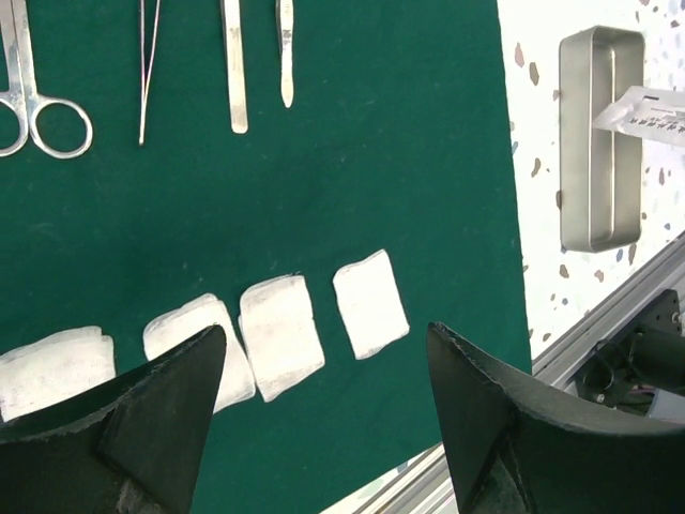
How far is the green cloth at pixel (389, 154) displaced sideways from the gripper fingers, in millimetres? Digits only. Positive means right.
38

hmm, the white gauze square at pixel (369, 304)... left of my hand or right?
right

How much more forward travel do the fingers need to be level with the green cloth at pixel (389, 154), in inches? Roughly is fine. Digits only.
7

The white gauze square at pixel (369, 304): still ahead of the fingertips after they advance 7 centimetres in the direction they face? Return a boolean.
true

